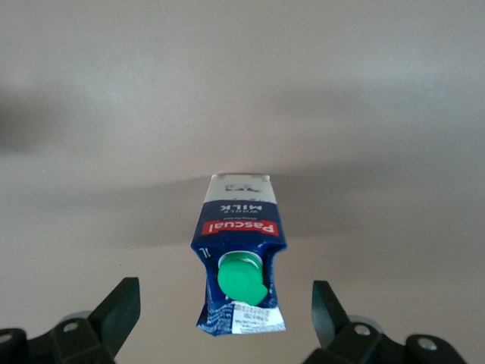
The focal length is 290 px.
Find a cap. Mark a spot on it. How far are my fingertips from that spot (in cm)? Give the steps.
Where the fingertips would meet: pixel (226, 296), depth ≈ 16.4 cm
Cap: pixel (239, 277), depth ≈ 19.2 cm
Ahead = object depth - fingertip depth = 19.2 - 16.4 = 2.8 cm
Right of the fingertips ≈ 0.7 cm
Down from the fingertips ≈ -0.2 cm
Total distance = √(ahead² + right² + down²) = √(2.8² + 0.7² + (-0.2)²) = 2.9 cm
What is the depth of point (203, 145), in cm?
36.7
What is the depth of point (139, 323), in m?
0.440
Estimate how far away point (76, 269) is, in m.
0.412
